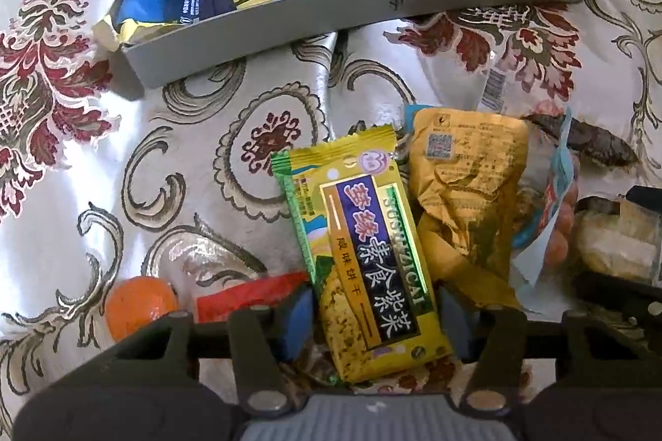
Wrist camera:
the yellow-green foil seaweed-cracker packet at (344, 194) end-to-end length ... 103 mm
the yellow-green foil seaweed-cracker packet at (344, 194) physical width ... 47 mm
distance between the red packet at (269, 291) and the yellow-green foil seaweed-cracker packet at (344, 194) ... 56 mm
